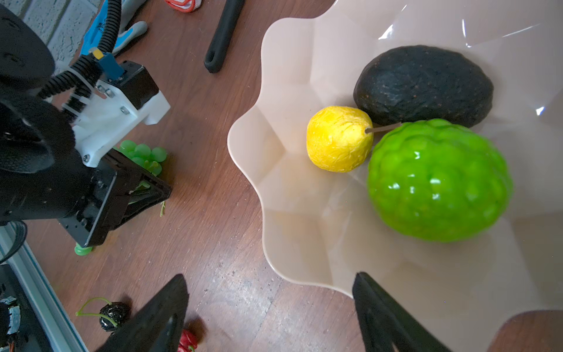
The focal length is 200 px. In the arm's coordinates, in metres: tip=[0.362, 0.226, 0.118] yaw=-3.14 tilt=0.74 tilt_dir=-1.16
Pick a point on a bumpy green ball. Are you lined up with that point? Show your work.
Bumpy green ball: pixel (440, 182)
Going straight down, the gripper lands at: (290, 263)
Offset right in the picture ≈ 0.087 m
Offset up in the picture ≈ 0.046 m
Picture right, in the arm's axes = (cos(yaw), sin(yaw)) = (cos(-3.14), sin(-3.14)) = (-1.000, -0.002)
Picture up, in the arm's axes = (-sin(yaw), cos(yaw)) = (0.002, -1.000)
Move = offset right × picture right + offset up × picture up = 0.087 × (-1.000, -0.002) + 0.046 × (0.002, -1.000) = (-0.087, -0.046) m
Goal = tip + move = (0.362, 0.226) + (-0.087, -0.046) = (0.275, 0.180) m
Length of the move = √((-0.087)² + (-0.046)²) = 0.098 m
Lined up (within 0.02 m)? 0.098 ≥ 0.02, so no
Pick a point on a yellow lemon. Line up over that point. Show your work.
Yellow lemon: pixel (339, 141)
Going straight down, the gripper lands at: (290, 263)
Offset right in the picture ≈ 0.037 m
Offset up in the picture ≈ 0.080 m
Picture right, in the arm's axes = (cos(yaw), sin(yaw)) = (cos(-3.14), sin(-3.14)) = (-1.000, -0.002)
Picture up, in the arm's axes = (-sin(yaw), cos(yaw)) = (0.002, -1.000)
Move = offset right × picture right + offset up × picture up = 0.037 × (-1.000, -0.002) + 0.080 × (0.002, -1.000) = (-0.037, -0.080) m
Goal = tip + move = (0.362, 0.226) + (-0.037, -0.080) = (0.325, 0.146) m
Length of the move = √((-0.037)² + (-0.080)²) = 0.088 m
Lined up before moving (within 0.02 m)? 0.088 ≥ 0.02, so no
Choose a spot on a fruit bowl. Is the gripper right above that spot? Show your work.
Fruit bowl: pixel (462, 285)
Going straight down, the gripper lands at: (290, 263)
Offset right in the picture ≈ 0.104 m
Offset up in the picture ≈ -0.010 m
Picture right, in the arm's axes = (cos(yaw), sin(yaw)) = (cos(-3.14), sin(-3.14)) = (-1.000, -0.002)
Picture up, in the arm's axes = (-sin(yaw), cos(yaw)) = (0.002, -1.000)
Move = offset right × picture right + offset up × picture up = 0.104 × (-1.000, -0.002) + (-0.010) × (0.002, -1.000) = (-0.104, 0.010) m
Goal = tip + move = (0.362, 0.226) + (-0.104, 0.010) = (0.258, 0.236) m
Length of the move = √((-0.104)² + 0.010²) = 0.104 m
Lined up (within 0.02 m)? 0.104 ≥ 0.02, so no
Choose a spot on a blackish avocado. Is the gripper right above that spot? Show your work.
Blackish avocado: pixel (419, 82)
Going straight down, the gripper lands at: (290, 263)
Offset right in the picture ≈ 0.091 m
Offset up in the picture ≈ 0.112 m
Picture right, in the arm's axes = (cos(yaw), sin(yaw)) = (cos(-3.14), sin(-3.14)) = (-1.000, -0.002)
Picture up, in the arm's axes = (-sin(yaw), cos(yaw)) = (0.002, -1.000)
Move = offset right × picture right + offset up × picture up = 0.091 × (-1.000, -0.002) + 0.112 × (0.002, -1.000) = (-0.091, -0.112) m
Goal = tip + move = (0.362, 0.226) + (-0.091, -0.112) = (0.271, 0.114) m
Length of the move = √((-0.091)² + (-0.112)²) = 0.144 m
Lined up (within 0.02 m)? 0.144 ≥ 0.02, so no
